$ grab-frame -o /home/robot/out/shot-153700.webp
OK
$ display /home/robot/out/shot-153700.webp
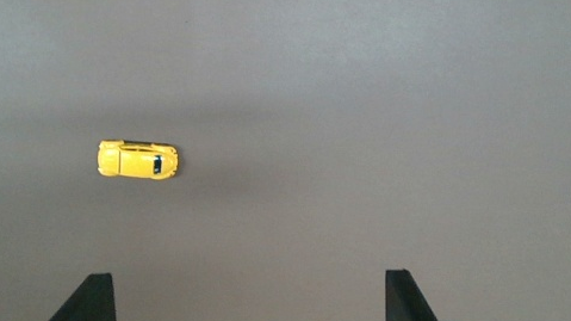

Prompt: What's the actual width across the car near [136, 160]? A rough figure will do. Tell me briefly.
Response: 2 in or so.

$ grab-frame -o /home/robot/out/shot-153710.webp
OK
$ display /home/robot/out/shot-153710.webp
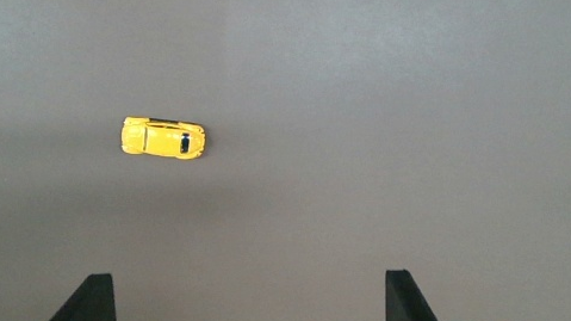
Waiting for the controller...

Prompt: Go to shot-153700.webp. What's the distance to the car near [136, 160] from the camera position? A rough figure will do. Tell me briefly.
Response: Approximately 23 in.

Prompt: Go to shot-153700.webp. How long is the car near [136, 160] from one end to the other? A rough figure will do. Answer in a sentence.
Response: I'd guess 4 in.

